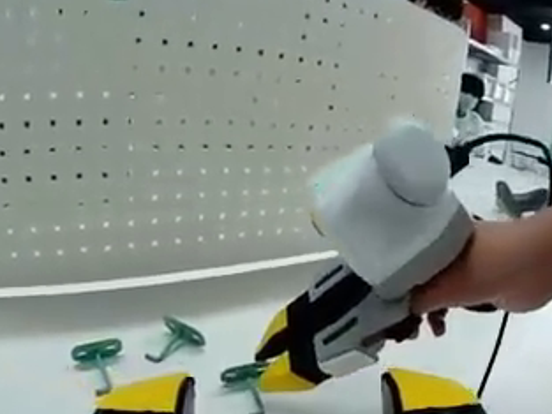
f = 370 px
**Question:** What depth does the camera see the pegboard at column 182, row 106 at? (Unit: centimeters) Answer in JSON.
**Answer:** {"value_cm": 35.0}

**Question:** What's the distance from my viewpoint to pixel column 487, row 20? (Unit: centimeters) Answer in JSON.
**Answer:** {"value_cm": 397.6}

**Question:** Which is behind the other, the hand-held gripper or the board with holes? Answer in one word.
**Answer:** Board

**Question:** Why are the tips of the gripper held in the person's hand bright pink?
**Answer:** They're yellow, not pink.

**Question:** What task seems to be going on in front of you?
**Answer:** Someone is using a hand-held gripper to pick up a small item from the white surface.

